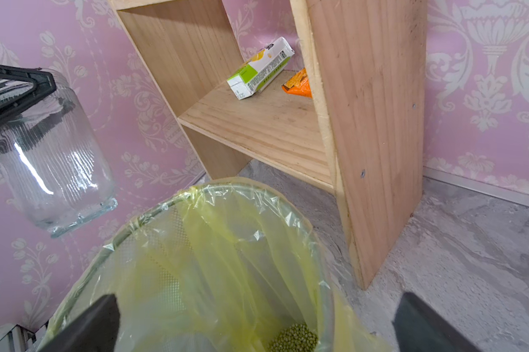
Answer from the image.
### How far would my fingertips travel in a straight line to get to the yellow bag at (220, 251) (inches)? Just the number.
9.3

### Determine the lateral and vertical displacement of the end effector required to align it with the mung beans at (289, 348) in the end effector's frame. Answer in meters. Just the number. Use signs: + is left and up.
[-0.047, -0.311]

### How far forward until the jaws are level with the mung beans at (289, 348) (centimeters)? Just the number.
17.0

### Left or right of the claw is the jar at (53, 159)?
left

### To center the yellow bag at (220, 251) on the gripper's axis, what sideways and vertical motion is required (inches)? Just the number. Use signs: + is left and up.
[1.6, -6.0]

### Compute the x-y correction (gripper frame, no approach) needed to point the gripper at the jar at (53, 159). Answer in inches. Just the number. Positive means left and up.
[7.2, -1.3]

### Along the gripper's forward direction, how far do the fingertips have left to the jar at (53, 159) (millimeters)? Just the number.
161

